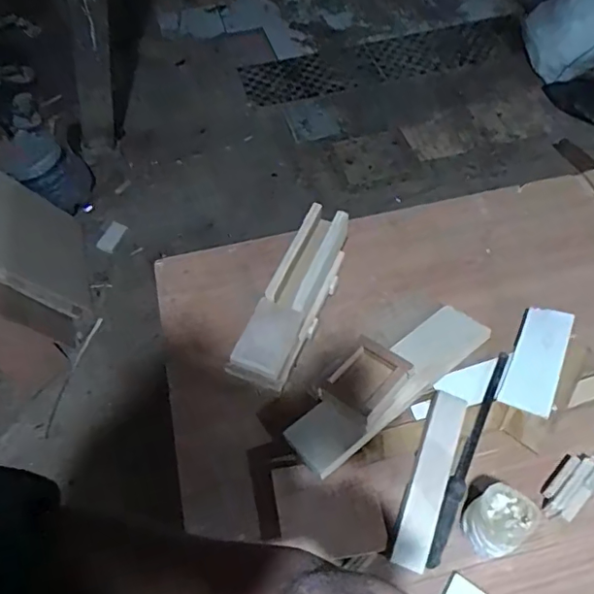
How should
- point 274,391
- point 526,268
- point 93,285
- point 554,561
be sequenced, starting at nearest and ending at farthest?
point 554,561, point 274,391, point 526,268, point 93,285

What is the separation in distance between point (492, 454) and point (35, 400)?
140.8 centimetres

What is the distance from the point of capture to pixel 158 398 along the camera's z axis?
156.5cm

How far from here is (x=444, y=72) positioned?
2.37 m

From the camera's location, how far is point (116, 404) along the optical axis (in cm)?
162.1

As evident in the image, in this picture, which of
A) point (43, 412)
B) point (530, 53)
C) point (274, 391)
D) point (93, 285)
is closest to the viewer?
point (274, 391)

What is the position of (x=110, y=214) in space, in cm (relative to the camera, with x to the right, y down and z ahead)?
(-73.0, -32.4, 211.8)

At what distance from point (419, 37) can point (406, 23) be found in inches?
3.79

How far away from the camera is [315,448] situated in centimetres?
69.5

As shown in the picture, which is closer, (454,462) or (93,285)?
(454,462)

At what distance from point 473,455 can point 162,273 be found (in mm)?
552

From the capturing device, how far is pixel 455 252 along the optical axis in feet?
2.97

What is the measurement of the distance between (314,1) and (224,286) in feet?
7.27

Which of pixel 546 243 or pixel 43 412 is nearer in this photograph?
pixel 546 243

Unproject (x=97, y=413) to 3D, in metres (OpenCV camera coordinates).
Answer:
(-0.595, 0.349, 1.617)

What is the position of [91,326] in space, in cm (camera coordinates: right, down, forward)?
(-67.0, 9.7, 176.9)

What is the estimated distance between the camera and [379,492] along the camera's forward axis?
70.1cm

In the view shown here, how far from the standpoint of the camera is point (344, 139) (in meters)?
2.29

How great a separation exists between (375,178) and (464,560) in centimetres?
160.1

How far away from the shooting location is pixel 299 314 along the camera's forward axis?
0.78 meters

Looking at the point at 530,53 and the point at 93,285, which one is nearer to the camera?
the point at 93,285

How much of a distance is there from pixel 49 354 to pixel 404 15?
7.133 ft

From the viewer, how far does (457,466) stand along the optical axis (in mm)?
697
